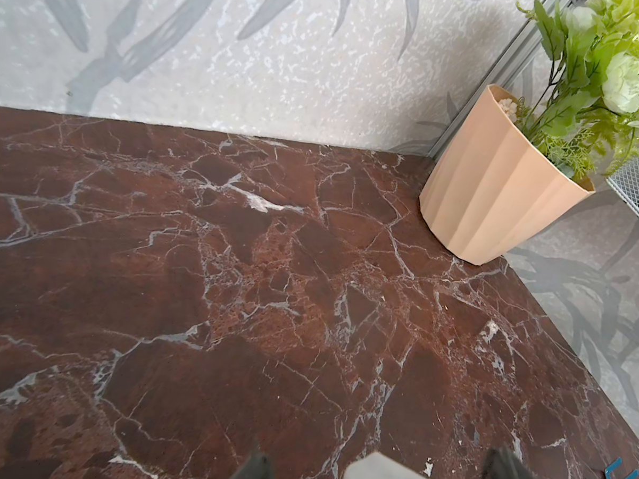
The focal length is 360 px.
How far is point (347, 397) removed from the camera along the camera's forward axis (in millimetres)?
301

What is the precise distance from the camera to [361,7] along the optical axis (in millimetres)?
450

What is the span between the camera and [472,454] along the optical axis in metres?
0.32

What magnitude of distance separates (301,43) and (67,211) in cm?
29.6

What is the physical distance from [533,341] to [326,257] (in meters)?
0.35

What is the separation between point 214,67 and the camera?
1.390 ft

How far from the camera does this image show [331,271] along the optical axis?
0.39 meters

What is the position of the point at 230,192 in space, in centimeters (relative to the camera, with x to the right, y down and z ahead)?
(-8.7, -4.4, 39.3)

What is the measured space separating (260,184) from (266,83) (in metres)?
0.13

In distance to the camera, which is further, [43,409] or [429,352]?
[429,352]

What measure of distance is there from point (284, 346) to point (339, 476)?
104 millimetres

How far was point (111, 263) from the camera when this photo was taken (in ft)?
0.96

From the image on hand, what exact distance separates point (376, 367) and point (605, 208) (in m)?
0.51

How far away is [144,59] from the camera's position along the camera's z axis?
0.39m

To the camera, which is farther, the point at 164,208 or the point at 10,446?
the point at 164,208

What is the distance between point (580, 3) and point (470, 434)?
2.101 feet

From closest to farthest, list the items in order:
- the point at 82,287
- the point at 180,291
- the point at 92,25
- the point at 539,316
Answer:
the point at 82,287, the point at 180,291, the point at 92,25, the point at 539,316

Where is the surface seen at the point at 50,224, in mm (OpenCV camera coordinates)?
(-186, -8, 291)

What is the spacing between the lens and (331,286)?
0.37 m

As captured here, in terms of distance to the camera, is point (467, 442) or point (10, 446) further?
point (467, 442)

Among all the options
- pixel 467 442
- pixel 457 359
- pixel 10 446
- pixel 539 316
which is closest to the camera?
pixel 10 446

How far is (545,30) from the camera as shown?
41.8 cm

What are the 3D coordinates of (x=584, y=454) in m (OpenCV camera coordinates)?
(0.336, 0.255, 0.387)
